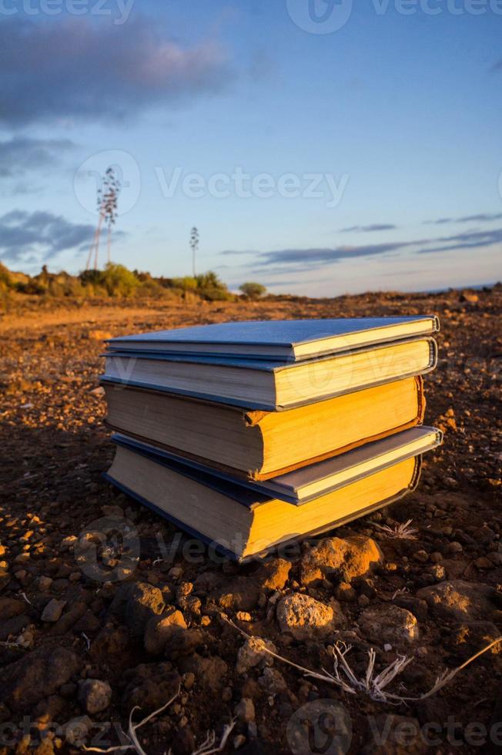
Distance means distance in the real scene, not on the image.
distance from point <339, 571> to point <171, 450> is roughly 16.9 centimeters
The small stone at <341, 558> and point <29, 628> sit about 20.9 centimeters from each other.
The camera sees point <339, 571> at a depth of 46.7 centimeters.
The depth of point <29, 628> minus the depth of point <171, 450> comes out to -12.4 centimeters.
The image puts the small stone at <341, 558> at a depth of 47.7 centimeters.
